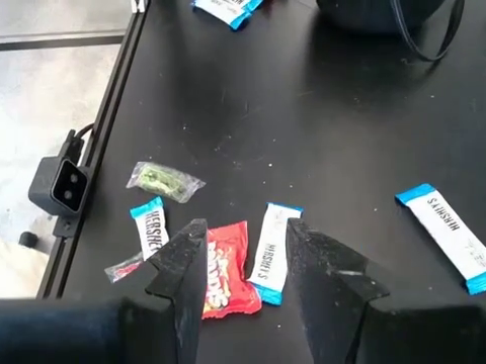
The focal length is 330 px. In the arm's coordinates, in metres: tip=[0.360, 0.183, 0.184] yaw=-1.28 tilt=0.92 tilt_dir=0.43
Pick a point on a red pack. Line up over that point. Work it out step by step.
Red pack: pixel (231, 293)
Going straight down, the gripper lands at: (271, 319)
Gap right in the picture ≈ -0.030 m
Gap up in the picture ≈ 0.017 m
Picture right, in the arm's axes = (cos(yaw), sin(yaw)) = (cos(-1.28), sin(-1.28)) = (0.287, -0.958)
Picture up, in the arm's axes = (-sin(yaw), cos(yaw)) = (0.958, 0.287)
Move = gap right × picture right + gap up × picture up = -0.030 × (0.287, -0.958) + 0.017 × (0.958, 0.287) = (0.008, 0.034) m
New position = tip + move = (0.360, 0.183) + (0.008, 0.034) = (0.368, 0.217) m
Distance to move = √(0.008² + 0.034²) = 0.035 m
Lined up already (within 0.02 m)? 0.035 ≥ 0.02, so no
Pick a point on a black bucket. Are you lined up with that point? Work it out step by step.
Black bucket: pixel (377, 16)
Going straight down, the gripper lands at: (271, 319)
Gap right in the picture ≈ 0.138 m
Gap up in the picture ≈ 0.293 m
Picture right, in the arm's axes = (cos(yaw), sin(yaw)) = (cos(-1.28), sin(-1.28)) = (0.287, -0.958)
Picture up, in the arm's axes = (-sin(yaw), cos(yaw)) = (0.958, 0.287)
Move = gap right × picture right + gap up × picture up = 0.138 × (0.287, -0.958) + 0.293 × (0.958, 0.287) = (0.320, -0.048) m
New position = tip + move = (0.360, 0.183) + (0.320, -0.048) = (0.680, 0.135) m
Distance to move = √(0.320² + (-0.048)²) = 0.324 m
Lined up (within 0.02 m)? 0.324 ≥ 0.02, so no
